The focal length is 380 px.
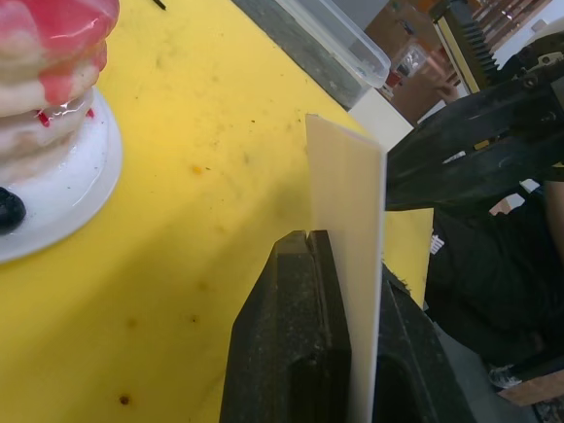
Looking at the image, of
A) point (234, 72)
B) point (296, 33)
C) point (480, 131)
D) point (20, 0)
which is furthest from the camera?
point (296, 33)

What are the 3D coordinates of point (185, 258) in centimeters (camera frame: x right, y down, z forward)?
(-3.7, 1.8, 14.8)

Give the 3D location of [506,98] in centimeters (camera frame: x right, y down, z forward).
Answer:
(7.0, -3.5, 11.7)

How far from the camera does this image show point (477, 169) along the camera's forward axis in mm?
114

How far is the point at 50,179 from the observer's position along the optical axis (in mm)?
121

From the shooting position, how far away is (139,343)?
0.382ft

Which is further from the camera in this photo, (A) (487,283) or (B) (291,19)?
(A) (487,283)

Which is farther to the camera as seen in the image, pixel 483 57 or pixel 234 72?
pixel 234 72

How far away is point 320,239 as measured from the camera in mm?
83

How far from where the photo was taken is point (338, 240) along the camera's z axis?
7.1cm

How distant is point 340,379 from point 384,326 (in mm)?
11

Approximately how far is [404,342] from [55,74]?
10.7cm

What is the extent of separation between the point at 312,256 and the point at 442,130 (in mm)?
59

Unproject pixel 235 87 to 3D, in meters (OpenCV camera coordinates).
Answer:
(-0.030, -0.082, 0.252)

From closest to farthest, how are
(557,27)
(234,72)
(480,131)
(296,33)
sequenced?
(480,131) → (557,27) → (234,72) → (296,33)

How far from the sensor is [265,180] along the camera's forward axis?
211 millimetres

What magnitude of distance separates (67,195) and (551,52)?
0.544 feet

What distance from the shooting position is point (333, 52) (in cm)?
36.6

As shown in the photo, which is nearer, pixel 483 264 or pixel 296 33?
pixel 296 33

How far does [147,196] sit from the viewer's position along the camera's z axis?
15.5cm

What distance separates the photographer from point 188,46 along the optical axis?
0.804 feet

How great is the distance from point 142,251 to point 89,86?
58mm

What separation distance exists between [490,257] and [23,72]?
0.949 metres
